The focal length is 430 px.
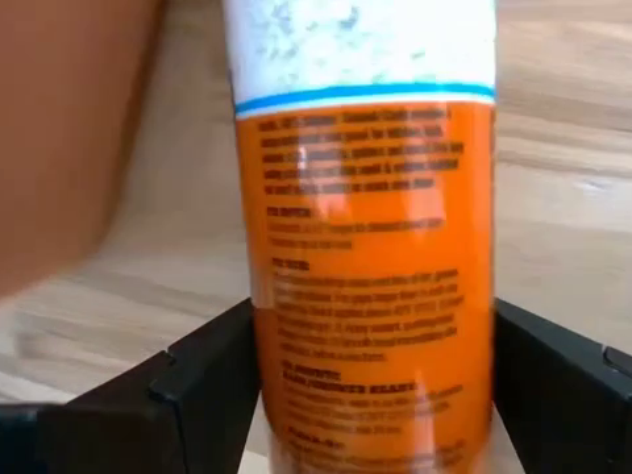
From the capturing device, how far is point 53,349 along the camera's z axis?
0.150m

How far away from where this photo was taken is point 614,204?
101 mm

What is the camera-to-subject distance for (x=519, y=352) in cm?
8.2

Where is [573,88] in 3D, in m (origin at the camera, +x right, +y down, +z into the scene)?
(0.062, -0.036, 0.100)

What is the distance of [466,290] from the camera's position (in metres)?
0.073

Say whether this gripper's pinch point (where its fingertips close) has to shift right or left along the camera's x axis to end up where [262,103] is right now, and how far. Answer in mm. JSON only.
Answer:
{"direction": "left", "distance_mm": 24}

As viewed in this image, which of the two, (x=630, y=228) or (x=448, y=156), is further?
(x=630, y=228)

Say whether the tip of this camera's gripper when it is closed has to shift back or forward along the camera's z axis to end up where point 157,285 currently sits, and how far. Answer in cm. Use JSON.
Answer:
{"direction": "forward", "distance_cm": 2.4}

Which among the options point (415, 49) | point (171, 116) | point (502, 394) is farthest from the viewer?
point (171, 116)

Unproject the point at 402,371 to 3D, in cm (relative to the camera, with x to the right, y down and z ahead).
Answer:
(1.4, 2.3, 7.1)

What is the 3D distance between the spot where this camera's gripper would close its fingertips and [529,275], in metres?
0.042

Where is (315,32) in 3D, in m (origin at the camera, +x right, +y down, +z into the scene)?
(0.000, -0.031, 0.064)

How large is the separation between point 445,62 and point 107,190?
4.25 inches

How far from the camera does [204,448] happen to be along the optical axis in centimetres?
6.7

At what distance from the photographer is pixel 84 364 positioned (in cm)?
14.7

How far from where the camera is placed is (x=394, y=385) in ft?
0.234

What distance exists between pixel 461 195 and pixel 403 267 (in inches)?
0.62

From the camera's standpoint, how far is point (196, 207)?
0.124 metres

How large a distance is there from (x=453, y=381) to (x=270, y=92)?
57 millimetres

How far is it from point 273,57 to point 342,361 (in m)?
0.050

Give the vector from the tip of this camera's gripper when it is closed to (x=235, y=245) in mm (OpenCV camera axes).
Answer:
(-38, -17, 14)

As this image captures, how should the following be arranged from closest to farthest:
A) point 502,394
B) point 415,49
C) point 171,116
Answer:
point 415,49
point 502,394
point 171,116

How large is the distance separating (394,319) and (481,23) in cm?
5.0

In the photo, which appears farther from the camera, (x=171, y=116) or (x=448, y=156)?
(x=171, y=116)

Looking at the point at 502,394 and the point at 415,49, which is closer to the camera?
the point at 415,49

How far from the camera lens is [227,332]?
0.082 metres
